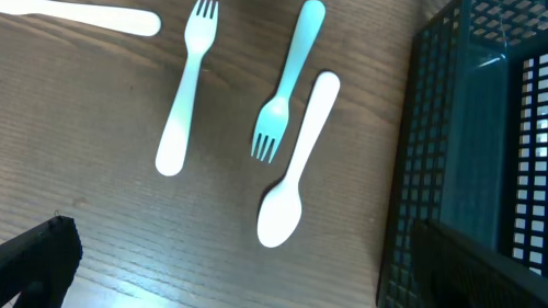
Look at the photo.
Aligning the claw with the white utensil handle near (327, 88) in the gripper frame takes 8 cm to the right and 5 cm down.
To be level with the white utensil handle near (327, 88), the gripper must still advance 23 cm.
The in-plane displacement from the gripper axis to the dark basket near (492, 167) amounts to 23 cm to the right and 12 cm down.
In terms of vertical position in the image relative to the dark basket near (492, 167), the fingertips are further down.
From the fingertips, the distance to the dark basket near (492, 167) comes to 33 cm.
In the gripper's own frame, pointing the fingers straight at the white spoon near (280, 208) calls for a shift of 3 cm to the right and 13 cm down.
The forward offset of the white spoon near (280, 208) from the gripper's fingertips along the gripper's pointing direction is 16 cm.
